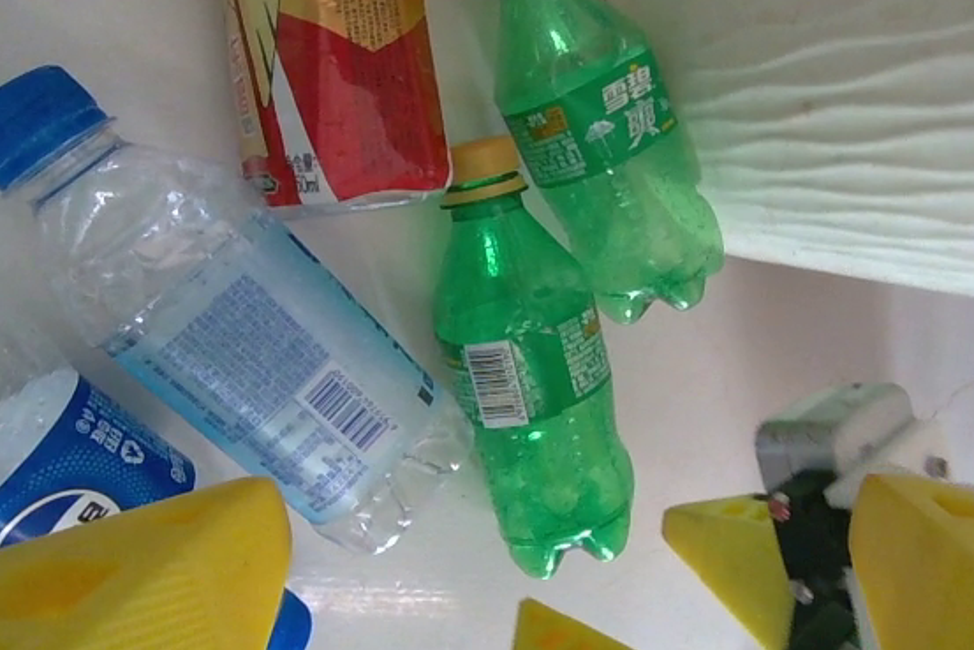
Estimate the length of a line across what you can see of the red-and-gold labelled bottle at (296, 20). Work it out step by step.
True size: about 5.6 cm
Edge pixels: (227, 29), (424, 4)
Apparent size = sqrt((424 - 227)^2 + (29 - 4)^2) = 199 px
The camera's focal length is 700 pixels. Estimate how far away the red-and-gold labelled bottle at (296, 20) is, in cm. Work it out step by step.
Depth = focal length * true size / apparent size = 700 * 5.6 / 199 = 19.7 cm
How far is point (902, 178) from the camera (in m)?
0.212
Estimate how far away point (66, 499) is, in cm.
16.0
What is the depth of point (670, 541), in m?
0.268
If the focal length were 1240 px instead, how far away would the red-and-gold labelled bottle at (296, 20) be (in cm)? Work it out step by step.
Depth = focal length * true size / apparent size = 1240 * 5.6 / 199 = 34.9 cm
